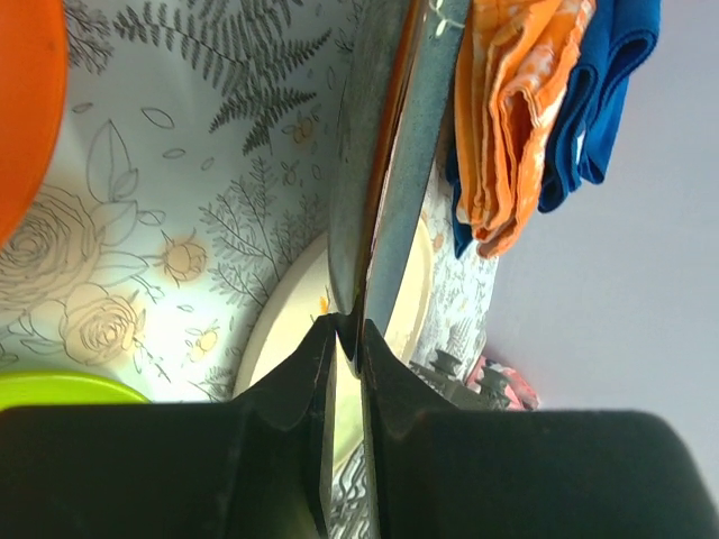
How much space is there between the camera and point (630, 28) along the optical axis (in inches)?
10.77

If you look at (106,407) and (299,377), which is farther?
(299,377)

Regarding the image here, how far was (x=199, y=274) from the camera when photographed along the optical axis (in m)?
0.184

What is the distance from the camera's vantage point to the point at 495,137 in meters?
0.270

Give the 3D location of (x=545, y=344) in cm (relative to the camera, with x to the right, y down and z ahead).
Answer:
(29.5, 10.7, 66.5)

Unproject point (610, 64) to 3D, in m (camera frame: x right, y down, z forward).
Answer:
(0.174, -0.140, 0.291)

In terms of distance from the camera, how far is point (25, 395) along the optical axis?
13.2cm

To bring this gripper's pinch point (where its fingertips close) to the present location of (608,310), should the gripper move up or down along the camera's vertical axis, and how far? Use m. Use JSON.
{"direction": "down", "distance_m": 0.030}

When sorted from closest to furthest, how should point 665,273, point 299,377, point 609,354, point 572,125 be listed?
point 299,377, point 572,125, point 665,273, point 609,354

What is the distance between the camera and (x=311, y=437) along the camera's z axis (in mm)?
76

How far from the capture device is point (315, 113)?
20.8 cm

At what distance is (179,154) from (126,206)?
2.6 centimetres

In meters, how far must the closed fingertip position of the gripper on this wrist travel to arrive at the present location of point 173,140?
0.089

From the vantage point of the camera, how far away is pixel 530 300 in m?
0.637

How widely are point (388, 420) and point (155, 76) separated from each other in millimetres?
133

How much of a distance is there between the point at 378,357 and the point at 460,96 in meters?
0.223

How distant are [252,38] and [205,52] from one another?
2.2 cm

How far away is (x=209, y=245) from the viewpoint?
0.183 m

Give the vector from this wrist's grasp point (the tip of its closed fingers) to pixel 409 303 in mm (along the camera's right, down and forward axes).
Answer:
(49, 7, 212)

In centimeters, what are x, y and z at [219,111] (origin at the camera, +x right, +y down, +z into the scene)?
(-4.9, -6.1, 16.5)

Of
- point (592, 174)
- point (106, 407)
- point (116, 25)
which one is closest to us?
point (106, 407)

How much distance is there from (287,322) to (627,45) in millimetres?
282

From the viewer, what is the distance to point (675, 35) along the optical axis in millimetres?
391

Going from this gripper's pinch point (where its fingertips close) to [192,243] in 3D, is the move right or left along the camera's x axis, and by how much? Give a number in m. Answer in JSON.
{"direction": "left", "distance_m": 0.062}

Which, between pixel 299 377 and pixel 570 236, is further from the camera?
pixel 570 236

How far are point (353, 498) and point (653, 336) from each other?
1.394 ft

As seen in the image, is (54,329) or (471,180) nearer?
(54,329)
